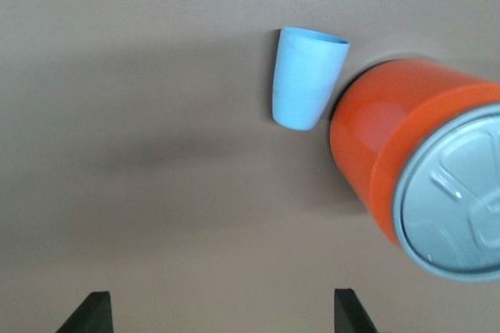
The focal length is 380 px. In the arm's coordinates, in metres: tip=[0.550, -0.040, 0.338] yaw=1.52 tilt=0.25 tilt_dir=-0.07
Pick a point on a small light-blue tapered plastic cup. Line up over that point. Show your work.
Small light-blue tapered plastic cup: at (310, 56)
Spot straight below the gripper: (238, 109)
Error right in the image ≈ 0.077 m
Error up in the image ≈ 0.071 m
Image right, in the arm's axes = (cos(yaw), sin(yaw)) = (cos(1.52), sin(1.52)) = (0.051, 0.999)
Image up, in the arm's axes = (-sin(yaw), cos(yaw)) = (-0.999, 0.051)
Move = error right × image right + error up × image up = 0.077 × (0.051, 0.999) + 0.071 × (-0.999, 0.051) = (-0.067, 0.081) m
Target = tip + move = (0.550, -0.040) + (-0.067, 0.081) = (0.483, 0.041) m
Distance to move = √((-0.067)² + 0.081²) = 0.105 m
Lined up to begin with (within 0.02 m)? 0.105 ≥ 0.02, so no
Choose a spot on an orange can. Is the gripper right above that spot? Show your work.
Orange can: at (400, 102)
Spot straight below the gripper: (238, 109)
Error right in the image ≈ 0.154 m
Error up in the image ≈ 0.036 m
Image right, in the arm's axes = (cos(yaw), sin(yaw)) = (cos(1.52), sin(1.52)) = (0.051, 0.999)
Image up, in the arm's axes = (-sin(yaw), cos(yaw)) = (-0.999, 0.051)
Move = error right × image right + error up × image up = 0.154 × (0.051, 0.999) + 0.036 × (-0.999, 0.051) = (-0.028, 0.156) m
Target = tip + move = (0.550, -0.040) + (-0.028, 0.156) = (0.522, 0.116) m
Distance to move = √((-0.028)² + 0.156²) = 0.158 m
Lined up (within 0.02 m)? 0.158 ≥ 0.02, so no
